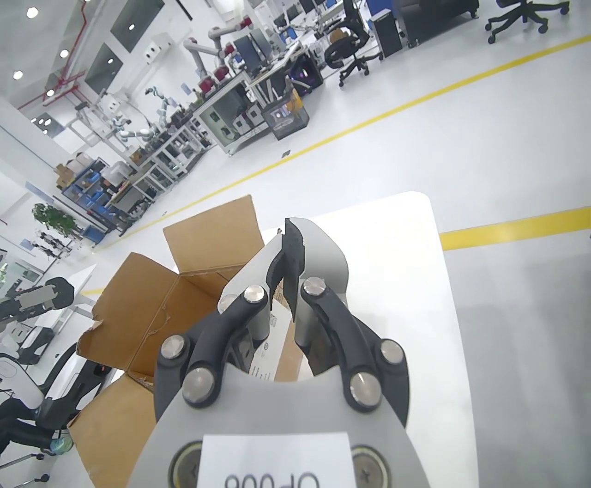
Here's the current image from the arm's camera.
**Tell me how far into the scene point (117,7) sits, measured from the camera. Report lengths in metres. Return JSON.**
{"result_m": 3.603}

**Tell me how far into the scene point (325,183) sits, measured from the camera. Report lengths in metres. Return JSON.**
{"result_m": 1.611}

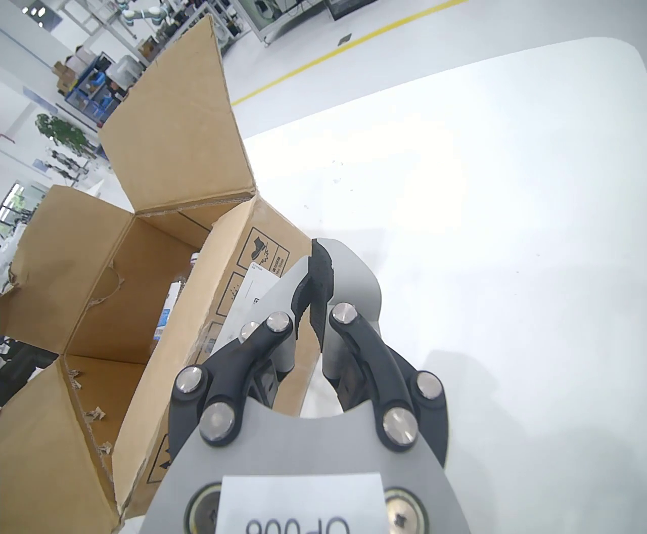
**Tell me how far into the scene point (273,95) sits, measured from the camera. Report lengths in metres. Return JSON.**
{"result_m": 2.156}

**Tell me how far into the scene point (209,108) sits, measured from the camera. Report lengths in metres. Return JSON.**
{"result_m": 0.176}

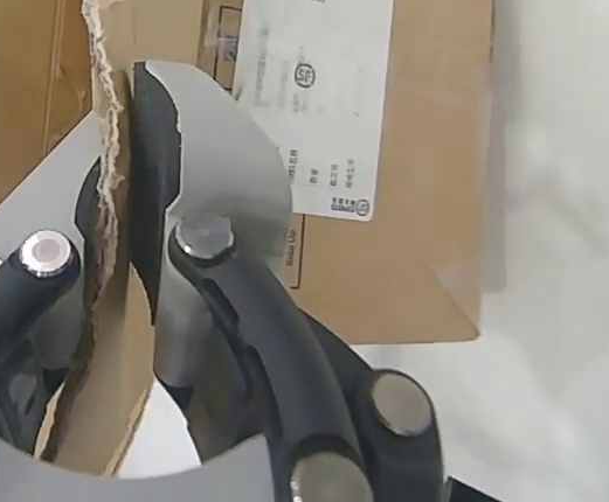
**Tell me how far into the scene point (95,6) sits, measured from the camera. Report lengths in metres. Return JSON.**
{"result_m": 0.104}

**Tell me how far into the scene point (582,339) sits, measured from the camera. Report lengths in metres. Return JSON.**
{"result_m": 0.318}

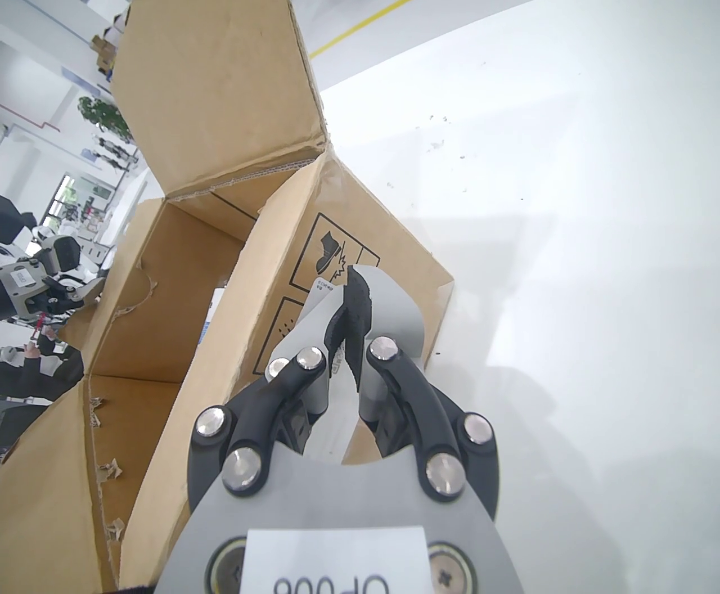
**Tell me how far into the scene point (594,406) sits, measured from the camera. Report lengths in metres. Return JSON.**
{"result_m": 0.143}

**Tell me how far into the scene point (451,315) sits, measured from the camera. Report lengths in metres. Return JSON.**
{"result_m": 0.214}

